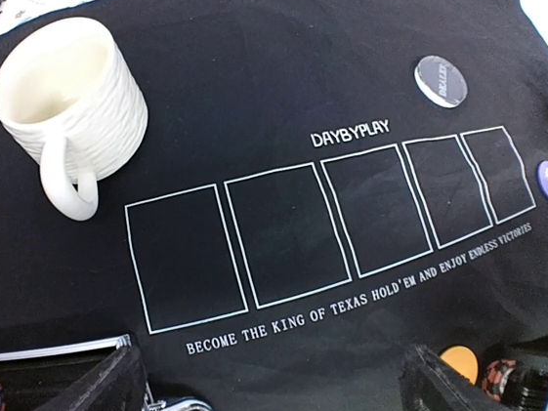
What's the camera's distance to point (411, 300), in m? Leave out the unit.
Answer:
0.236
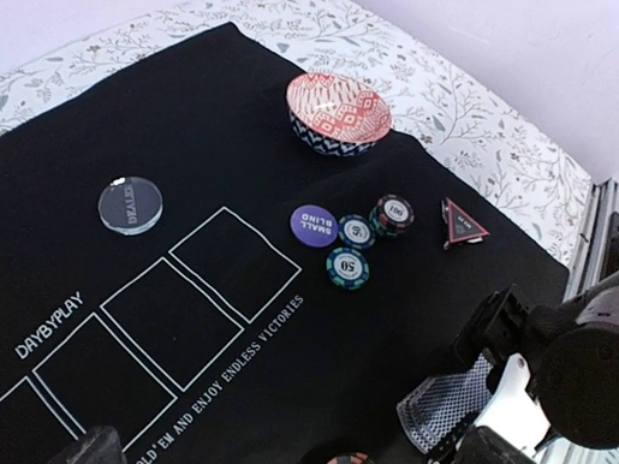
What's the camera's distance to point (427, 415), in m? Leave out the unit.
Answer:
0.310
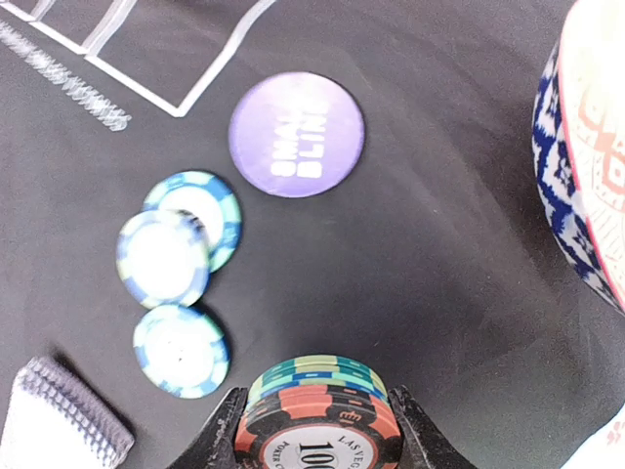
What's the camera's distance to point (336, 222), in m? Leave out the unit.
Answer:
0.117
